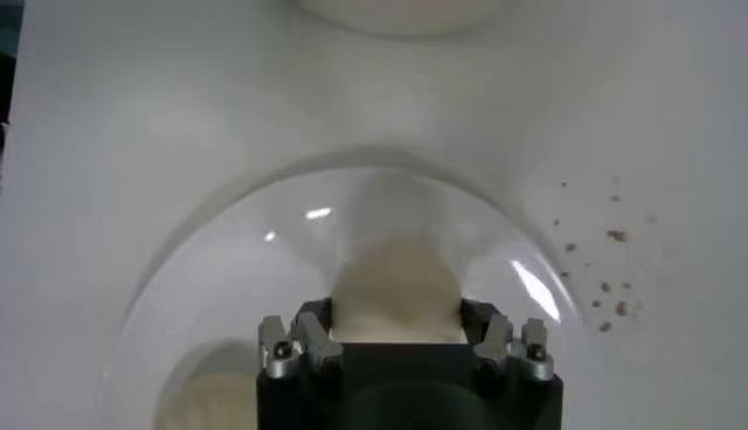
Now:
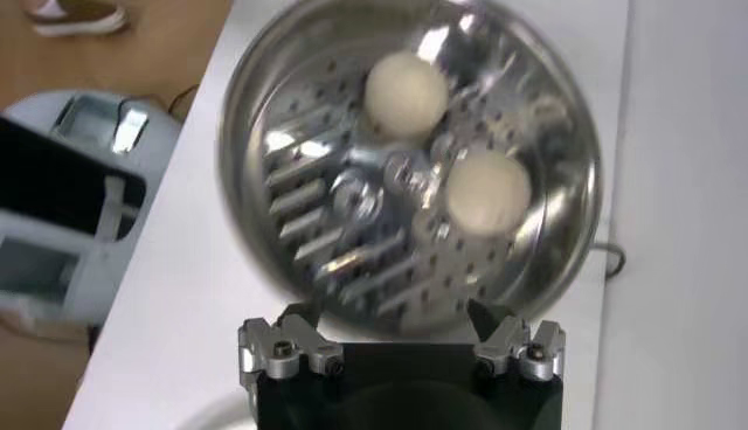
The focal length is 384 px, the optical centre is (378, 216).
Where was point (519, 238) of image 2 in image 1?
out of view
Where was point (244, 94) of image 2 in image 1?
out of view
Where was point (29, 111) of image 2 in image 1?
out of view
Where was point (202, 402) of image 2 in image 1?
[193, 206]
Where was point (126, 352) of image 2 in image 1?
[56, 159]
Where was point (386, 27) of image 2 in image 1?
out of view
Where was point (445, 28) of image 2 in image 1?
out of view
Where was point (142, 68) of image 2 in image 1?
out of view
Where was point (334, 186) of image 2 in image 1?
out of view
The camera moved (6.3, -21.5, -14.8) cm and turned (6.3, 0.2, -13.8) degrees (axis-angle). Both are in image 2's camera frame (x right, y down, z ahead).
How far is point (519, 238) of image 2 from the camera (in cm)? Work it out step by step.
Match in image 1: out of view, so can't triangulate
Estimated depth ~ 35.5 cm
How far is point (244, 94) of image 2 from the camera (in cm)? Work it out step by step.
Match in image 1: out of view, so can't triangulate
Estimated depth ~ 29.1 cm
